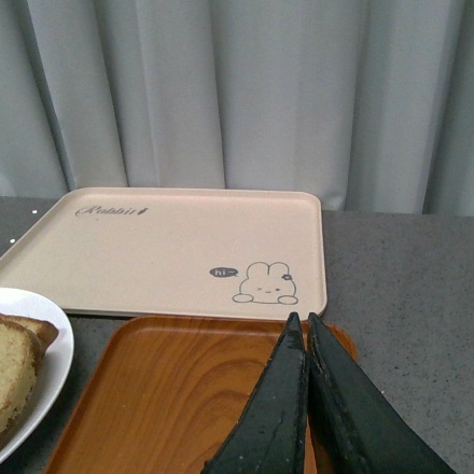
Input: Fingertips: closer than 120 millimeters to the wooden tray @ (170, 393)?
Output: No.
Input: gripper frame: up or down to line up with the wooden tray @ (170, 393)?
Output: Down.
